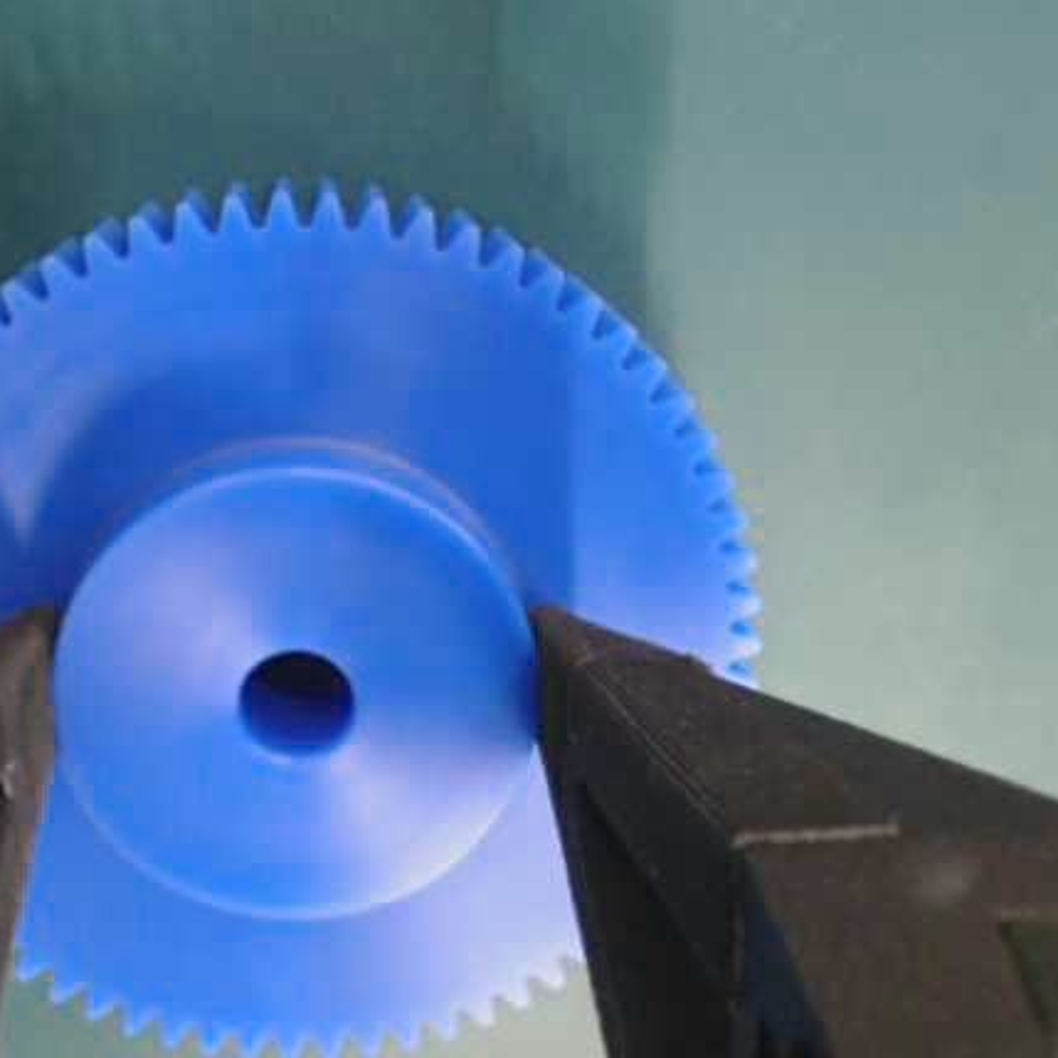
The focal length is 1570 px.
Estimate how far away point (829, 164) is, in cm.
17.4
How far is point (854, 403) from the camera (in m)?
0.184
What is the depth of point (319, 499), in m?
0.152
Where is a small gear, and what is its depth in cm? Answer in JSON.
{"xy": [324, 573], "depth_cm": 15.5}
